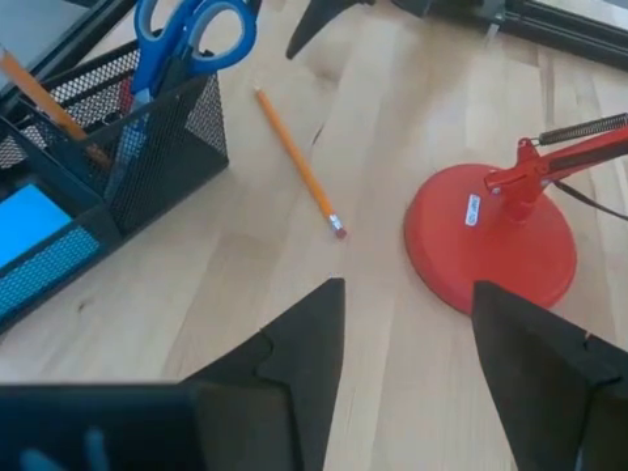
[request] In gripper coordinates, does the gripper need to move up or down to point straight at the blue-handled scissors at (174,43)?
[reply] up
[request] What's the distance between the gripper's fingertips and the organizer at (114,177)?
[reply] 244 millimetres
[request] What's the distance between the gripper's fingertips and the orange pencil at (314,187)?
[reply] 269 millimetres
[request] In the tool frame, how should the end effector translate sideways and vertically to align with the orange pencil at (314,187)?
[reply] 62 millimetres to the left, 32 millimetres down
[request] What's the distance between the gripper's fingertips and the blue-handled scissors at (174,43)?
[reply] 255 millimetres
